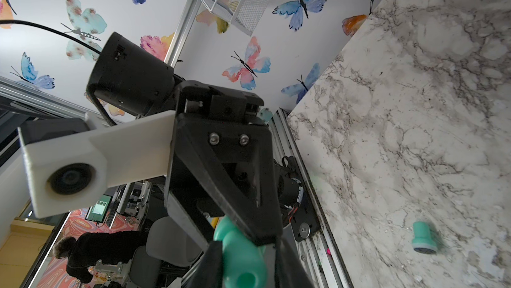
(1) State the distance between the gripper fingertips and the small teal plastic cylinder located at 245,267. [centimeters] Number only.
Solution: 1.4
